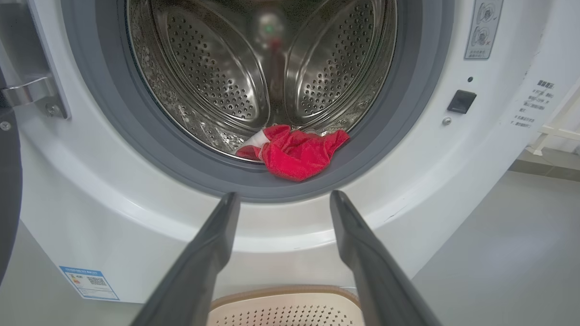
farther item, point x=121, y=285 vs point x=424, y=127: Point x=121, y=285
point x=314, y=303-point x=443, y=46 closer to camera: Point x=443, y=46
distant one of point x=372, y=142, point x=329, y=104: Point x=329, y=104
